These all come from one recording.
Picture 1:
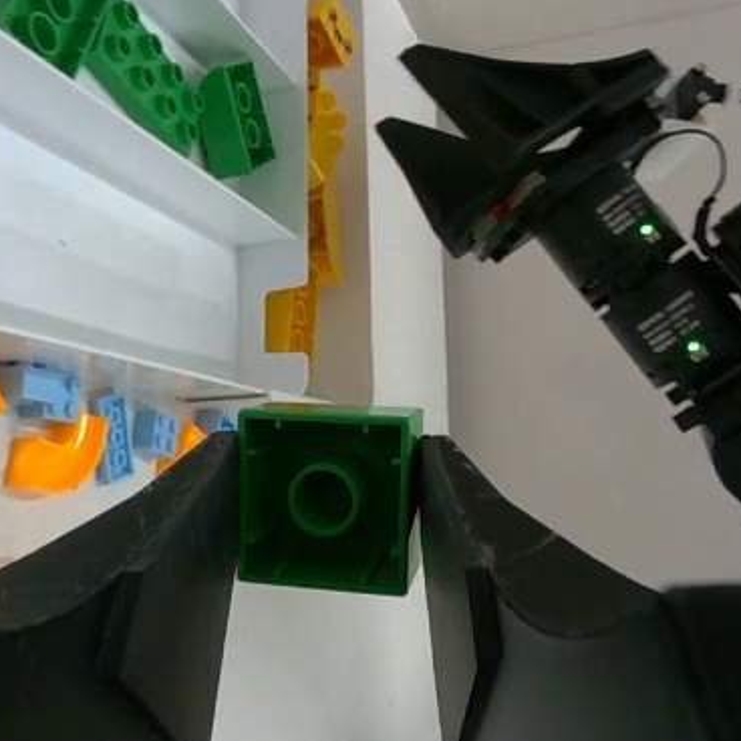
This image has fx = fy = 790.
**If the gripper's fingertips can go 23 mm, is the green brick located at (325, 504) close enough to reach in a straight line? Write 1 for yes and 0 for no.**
1

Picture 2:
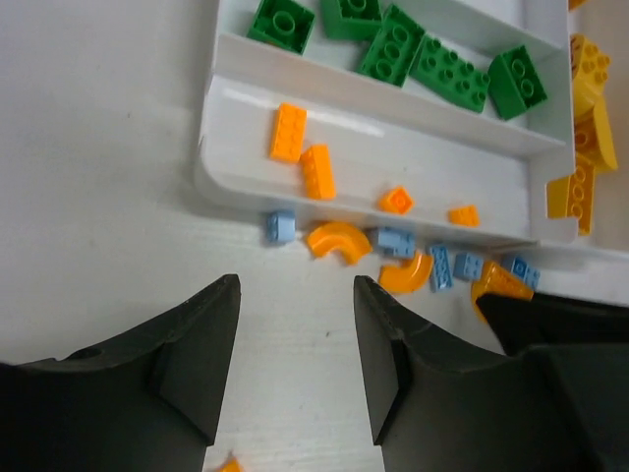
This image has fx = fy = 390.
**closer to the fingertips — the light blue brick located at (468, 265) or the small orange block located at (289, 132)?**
the small orange block

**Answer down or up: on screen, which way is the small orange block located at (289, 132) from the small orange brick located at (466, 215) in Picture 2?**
up

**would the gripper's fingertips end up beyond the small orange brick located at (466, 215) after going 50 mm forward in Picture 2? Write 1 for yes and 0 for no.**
0

